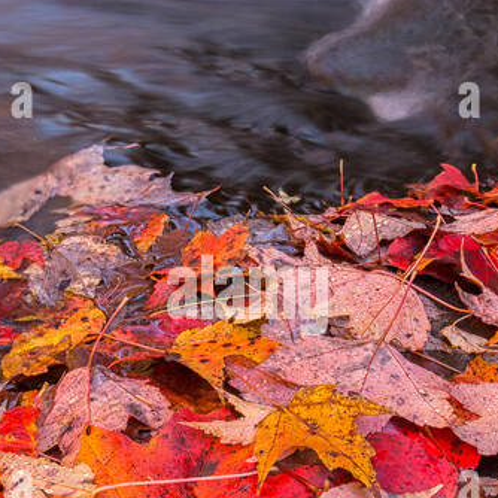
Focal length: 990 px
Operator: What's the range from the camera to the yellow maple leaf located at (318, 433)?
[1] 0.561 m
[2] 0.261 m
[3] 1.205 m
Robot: 1
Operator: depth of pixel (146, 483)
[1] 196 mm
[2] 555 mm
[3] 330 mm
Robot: 2
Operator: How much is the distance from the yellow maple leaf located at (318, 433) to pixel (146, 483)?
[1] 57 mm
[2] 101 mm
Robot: 2
